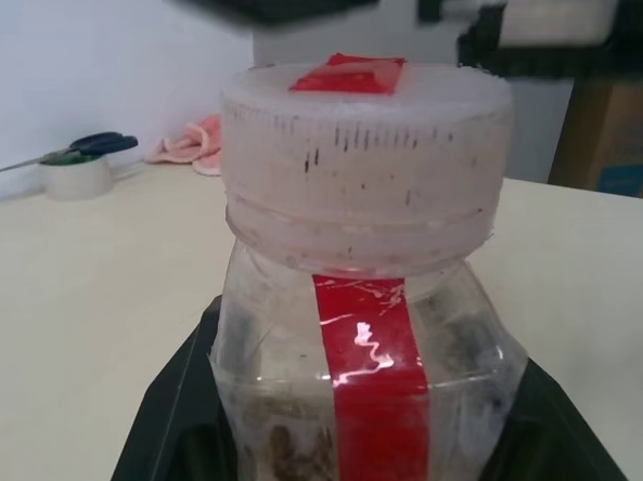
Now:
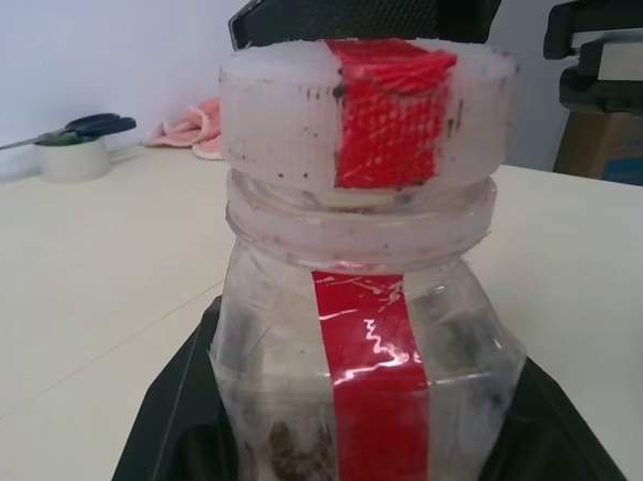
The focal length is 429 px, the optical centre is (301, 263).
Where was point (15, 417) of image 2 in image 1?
[23, 431]
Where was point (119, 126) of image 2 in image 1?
[122, 145]
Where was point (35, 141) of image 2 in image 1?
[40, 160]
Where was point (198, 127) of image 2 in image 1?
[199, 143]
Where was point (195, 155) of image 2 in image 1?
[196, 171]
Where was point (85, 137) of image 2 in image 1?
[88, 155]
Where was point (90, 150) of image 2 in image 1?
[93, 168]
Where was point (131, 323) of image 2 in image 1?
[134, 338]
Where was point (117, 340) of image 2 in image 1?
[121, 355]
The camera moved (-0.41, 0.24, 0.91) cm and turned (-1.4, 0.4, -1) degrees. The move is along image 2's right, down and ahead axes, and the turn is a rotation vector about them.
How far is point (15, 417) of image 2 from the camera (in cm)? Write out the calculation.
Same point in image 1: (23, 431)
Lens distortion: small
With the camera's turn undone = (23, 431) rotated by (1.4, -0.4, 1) degrees = (18, 415)
Parallax in x = 18 - 15 = 3 px, too small to triangulate
Depth ≈ 22.1 cm
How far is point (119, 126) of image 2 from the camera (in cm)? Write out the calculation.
Same point in image 1: (122, 145)
Lens distortion: small
With the camera's turn undone = (122, 145) rotated by (1.4, -0.4, 1) degrees = (119, 130)
Parallax in y = 130 - 126 = 4 px, too small to triangulate
Depth ≈ 58.5 cm
